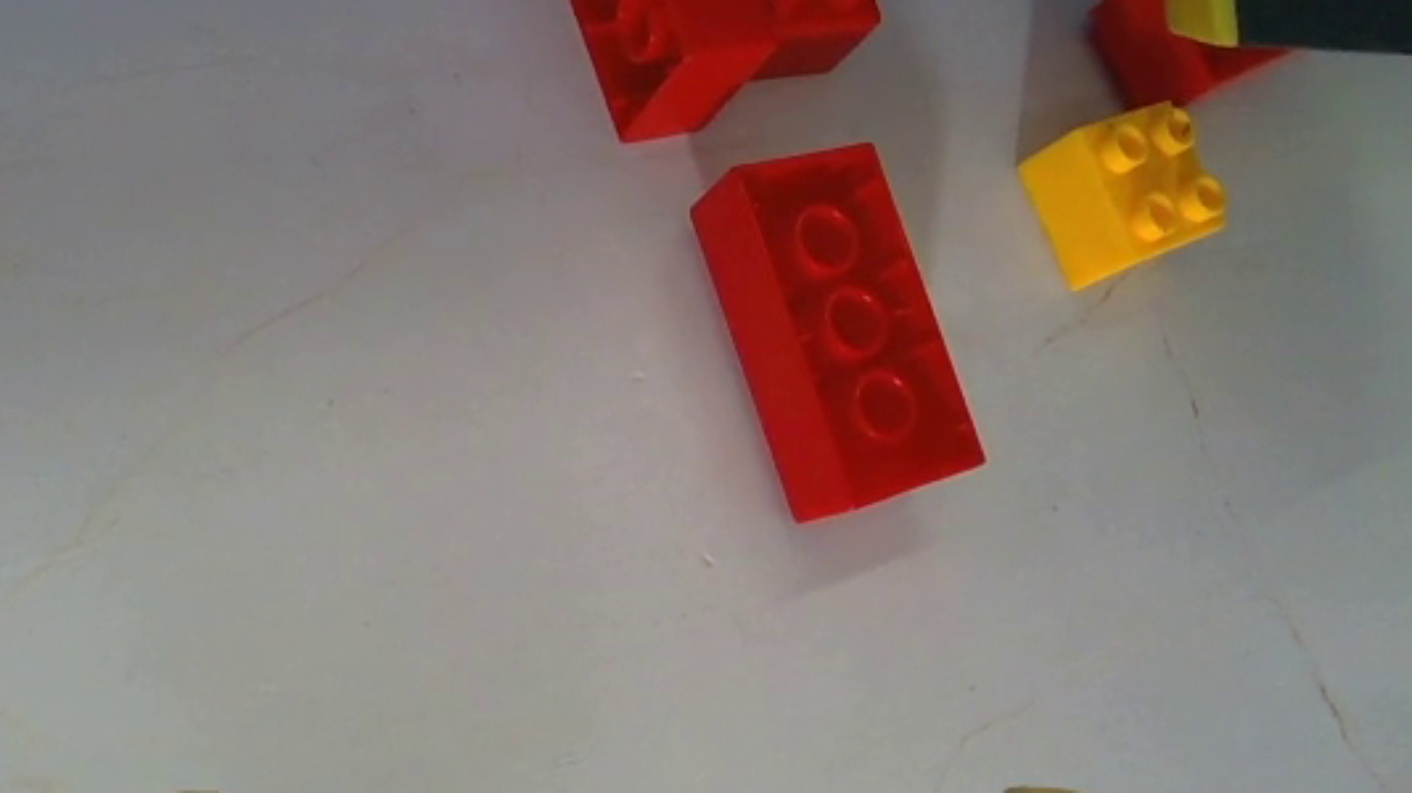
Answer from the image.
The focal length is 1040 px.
If the image were mirrored left-to-right, which side would the red lego seen at (x=802, y=236) be on relative to the small yellow brick seen at (x=1119, y=194), right or left?
Right.
Keeping the red lego seen at (x=802, y=236) visible while masking the small yellow brick seen at (x=1119, y=194), from which side of the image should a card slide in: right or left?
Right.
